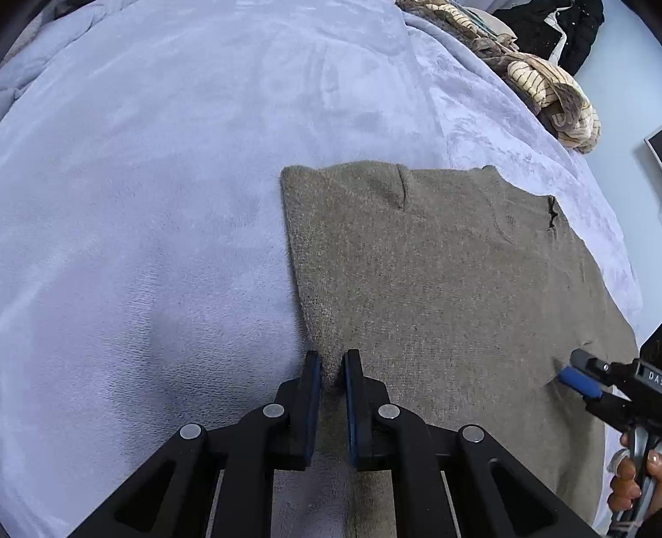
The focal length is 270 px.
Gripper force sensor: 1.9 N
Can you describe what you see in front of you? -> A brownish-grey garment is spread out on a plush, pale lavender-blue cover, and my dark gripper jaws are at its near edge. On the right, a hand is holding another dark device with a blue part at its tip. More fabric, some of it striped and some black, is piled near the top right.
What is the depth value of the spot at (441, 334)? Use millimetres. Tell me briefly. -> Roughly 146 mm from the viewpoint.
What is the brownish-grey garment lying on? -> The garment is lying on a soft, pale lavender-blue blanket.
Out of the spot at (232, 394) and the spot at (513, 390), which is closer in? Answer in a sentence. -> It's the spot at (232, 394).
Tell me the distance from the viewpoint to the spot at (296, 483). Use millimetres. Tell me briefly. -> Estimated at 102 mm.
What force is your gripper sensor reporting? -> 1.9 N
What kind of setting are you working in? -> A bed, probably in a bedroom
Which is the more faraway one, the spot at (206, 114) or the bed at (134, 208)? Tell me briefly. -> Looks like the spot at (206, 114).
